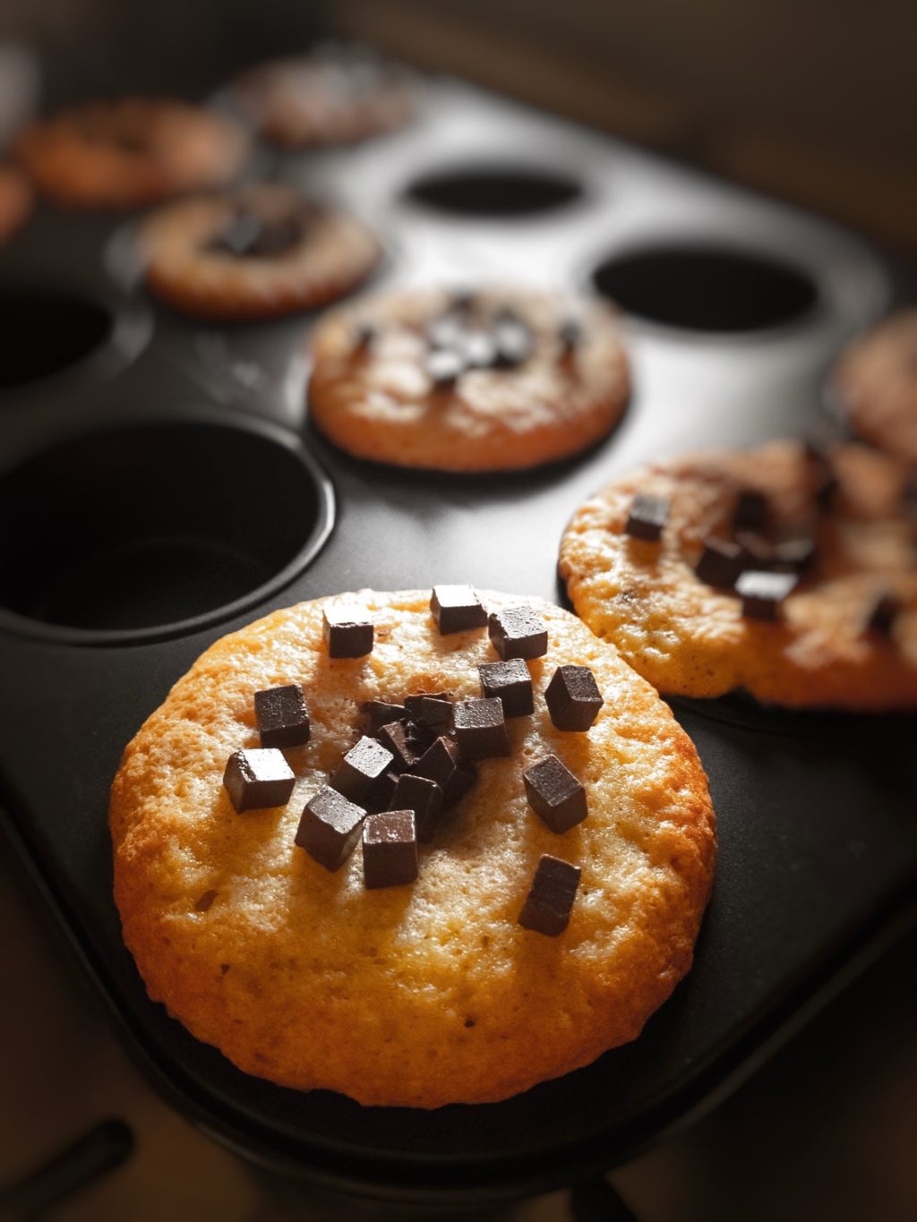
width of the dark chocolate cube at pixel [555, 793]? 0.8 centimetres
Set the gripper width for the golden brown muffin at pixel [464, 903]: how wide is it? 7.5 centimetres
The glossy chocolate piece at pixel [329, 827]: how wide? 0.9 centimetres
